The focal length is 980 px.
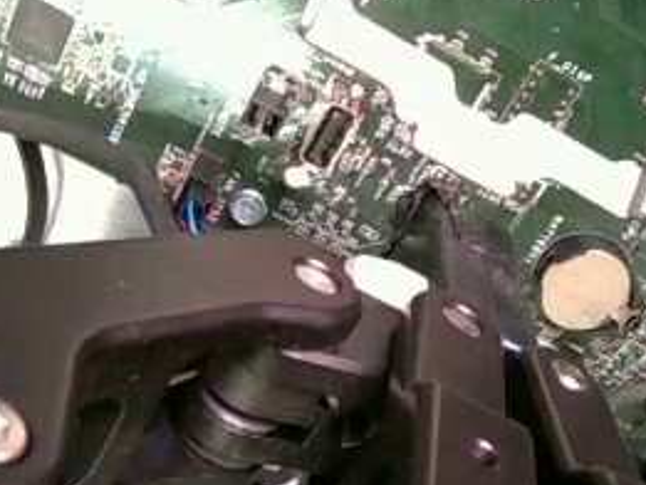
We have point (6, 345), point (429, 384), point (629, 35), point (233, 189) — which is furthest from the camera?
point (233, 189)

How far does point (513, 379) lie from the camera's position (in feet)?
0.424

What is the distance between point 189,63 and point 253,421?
106 millimetres

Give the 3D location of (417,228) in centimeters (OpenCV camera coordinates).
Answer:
(1.6, -0.2, 16.4)

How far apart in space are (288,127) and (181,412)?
101mm

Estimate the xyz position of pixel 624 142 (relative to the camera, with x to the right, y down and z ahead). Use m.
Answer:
(0.062, -0.020, 0.200)

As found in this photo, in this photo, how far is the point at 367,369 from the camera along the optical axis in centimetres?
11.6

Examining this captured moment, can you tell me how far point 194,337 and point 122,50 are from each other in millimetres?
113

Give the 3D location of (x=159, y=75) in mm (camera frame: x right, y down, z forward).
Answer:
(-32, -33, 202)

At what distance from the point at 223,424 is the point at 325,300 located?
1.8cm

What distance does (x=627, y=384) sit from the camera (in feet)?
0.736

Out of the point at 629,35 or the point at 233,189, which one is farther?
the point at 233,189

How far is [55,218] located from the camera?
0.769 feet

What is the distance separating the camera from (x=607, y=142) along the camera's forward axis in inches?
7.88

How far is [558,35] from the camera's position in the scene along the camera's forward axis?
0.192 metres

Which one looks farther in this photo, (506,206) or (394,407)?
(506,206)

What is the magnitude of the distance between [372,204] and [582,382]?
0.088m

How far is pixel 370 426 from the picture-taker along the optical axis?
0.118 metres

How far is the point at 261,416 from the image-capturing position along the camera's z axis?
0.113 m

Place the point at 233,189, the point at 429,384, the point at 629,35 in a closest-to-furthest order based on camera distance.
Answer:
the point at 429,384 < the point at 629,35 < the point at 233,189

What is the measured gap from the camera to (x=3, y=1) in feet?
0.649

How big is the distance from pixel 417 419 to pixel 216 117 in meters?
0.120
